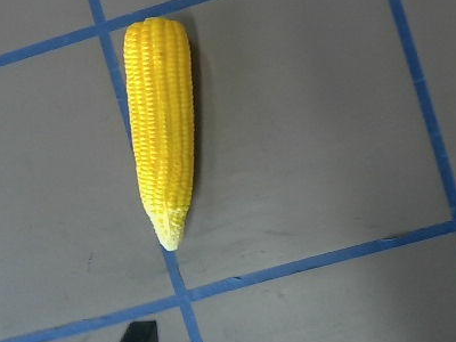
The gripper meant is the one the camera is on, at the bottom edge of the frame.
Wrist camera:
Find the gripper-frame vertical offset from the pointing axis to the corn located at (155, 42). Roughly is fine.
up by 11 cm
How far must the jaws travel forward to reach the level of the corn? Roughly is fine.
25 cm
